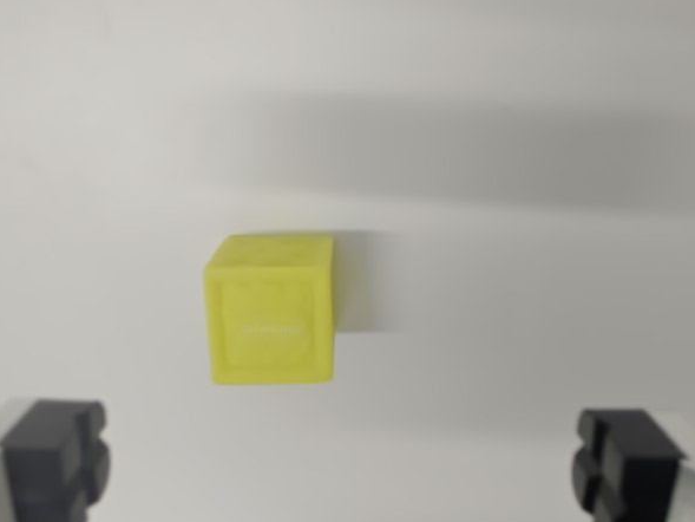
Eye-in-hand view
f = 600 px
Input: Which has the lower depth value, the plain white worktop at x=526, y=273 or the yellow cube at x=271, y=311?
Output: the yellow cube
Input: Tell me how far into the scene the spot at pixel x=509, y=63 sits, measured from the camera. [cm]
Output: ~27.7cm
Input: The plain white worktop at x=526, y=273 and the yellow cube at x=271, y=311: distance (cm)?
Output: ~13.3cm
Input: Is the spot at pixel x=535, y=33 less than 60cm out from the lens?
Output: yes
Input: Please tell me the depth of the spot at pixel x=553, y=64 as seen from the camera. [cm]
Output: ~27.7cm
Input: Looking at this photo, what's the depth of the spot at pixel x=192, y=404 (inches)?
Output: ~12.7in
